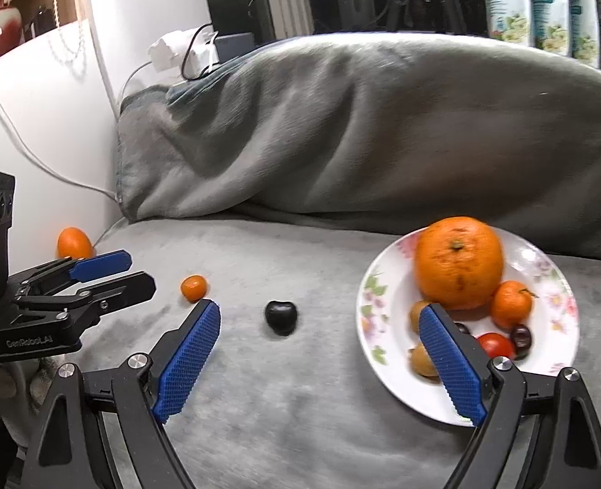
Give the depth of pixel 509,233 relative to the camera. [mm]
The distance from the camera to pixel 509,233 is 203 millimeters.

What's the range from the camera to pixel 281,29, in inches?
The distance from the camera to pixel 281,29 is 31.1 inches.

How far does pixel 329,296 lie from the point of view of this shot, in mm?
The depth of pixel 329,296 is 242 millimeters.

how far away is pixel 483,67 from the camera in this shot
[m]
In this image, the depth of pixel 483,67 is roughly 0.146 meters.

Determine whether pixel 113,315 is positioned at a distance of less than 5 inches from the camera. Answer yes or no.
no

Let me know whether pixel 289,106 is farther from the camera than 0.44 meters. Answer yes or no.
no

